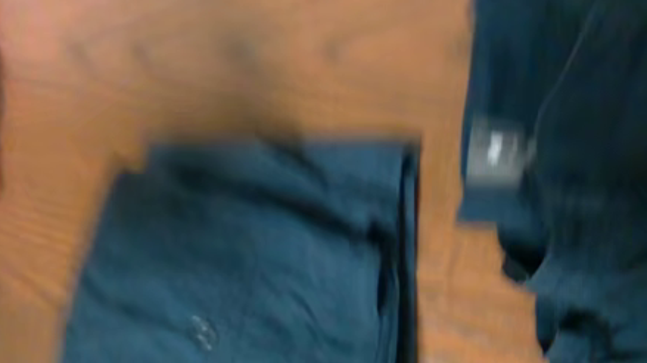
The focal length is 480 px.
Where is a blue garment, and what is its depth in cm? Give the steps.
Position in the image: (246, 294)
Edges: (66, 326), (412, 329)
Apparent span = sqrt((412 - 66)^2 + (329 - 326)^2) = 346 px
Actual span: about 25.2 cm
Distance = focal length * actual span / apparent span = 480 * 25.2 / 346 = 35.0 cm
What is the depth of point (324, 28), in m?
0.39
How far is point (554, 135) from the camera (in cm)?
24.8
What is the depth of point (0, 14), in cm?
54.9
